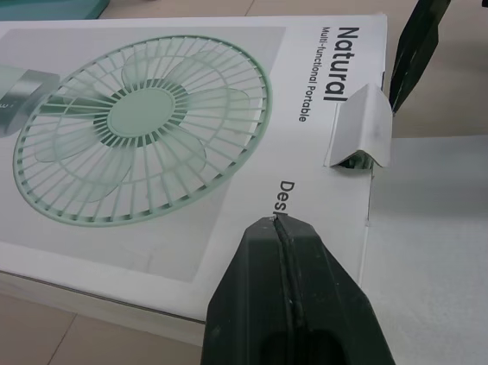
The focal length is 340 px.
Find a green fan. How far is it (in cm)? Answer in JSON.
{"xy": [157, 121], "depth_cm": 14.3}
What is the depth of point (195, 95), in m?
0.15
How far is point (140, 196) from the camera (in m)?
0.12
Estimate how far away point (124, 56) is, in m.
0.17
